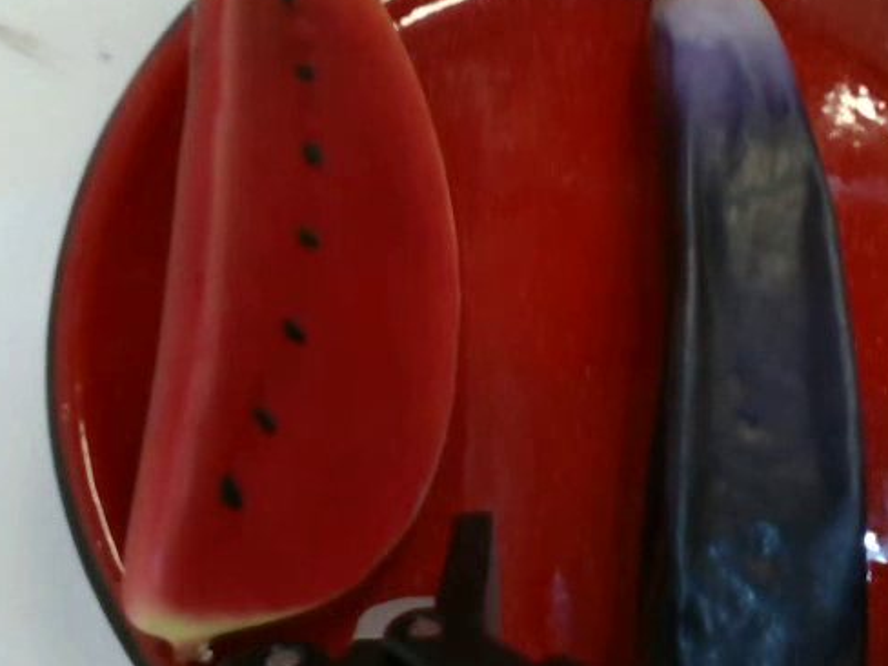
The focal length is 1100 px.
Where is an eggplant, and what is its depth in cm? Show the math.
Pixel: (761, 514)
Edge pixels: (672, 329), (850, 327)
Span in pixels = √((850 - 672)² + (329 - 327)²) = 178 px
Physical span ≈ 3.4 cm
Distance = focal length × physical span / span in pixels = 1100 × 3.4 / 178 = 21.0 cm
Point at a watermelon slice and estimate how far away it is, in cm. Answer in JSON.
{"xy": [301, 404], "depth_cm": 19.4}
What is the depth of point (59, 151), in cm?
28.8
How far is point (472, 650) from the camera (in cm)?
12.2
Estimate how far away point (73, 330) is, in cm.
22.6
